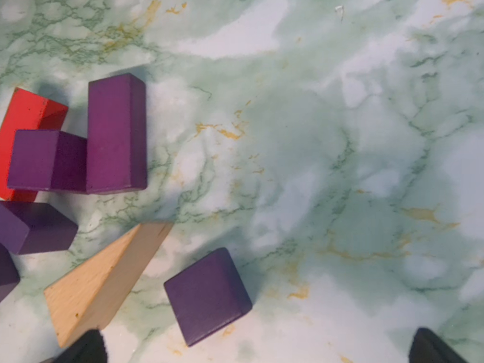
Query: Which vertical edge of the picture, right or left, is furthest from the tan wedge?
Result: right
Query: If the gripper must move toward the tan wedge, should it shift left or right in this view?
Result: left
